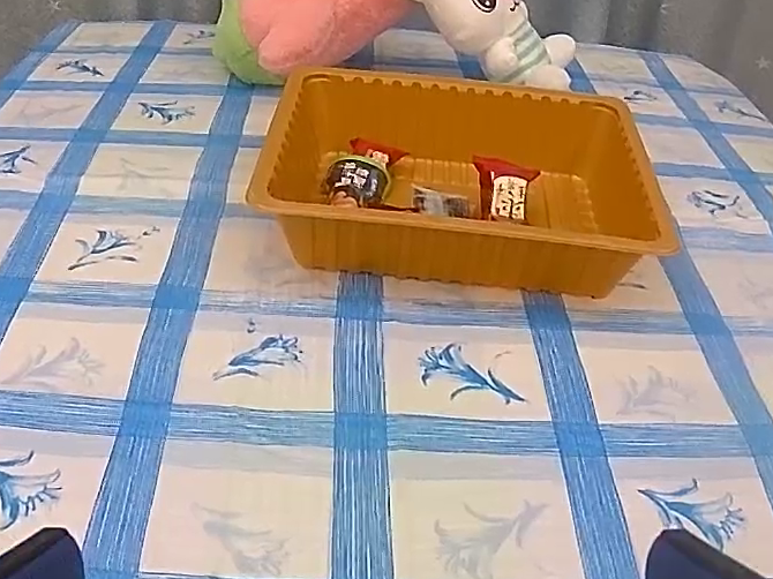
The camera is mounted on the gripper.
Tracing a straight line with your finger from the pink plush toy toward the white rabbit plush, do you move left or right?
right
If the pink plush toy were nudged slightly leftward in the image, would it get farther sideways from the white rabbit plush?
yes
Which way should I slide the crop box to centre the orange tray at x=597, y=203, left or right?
right
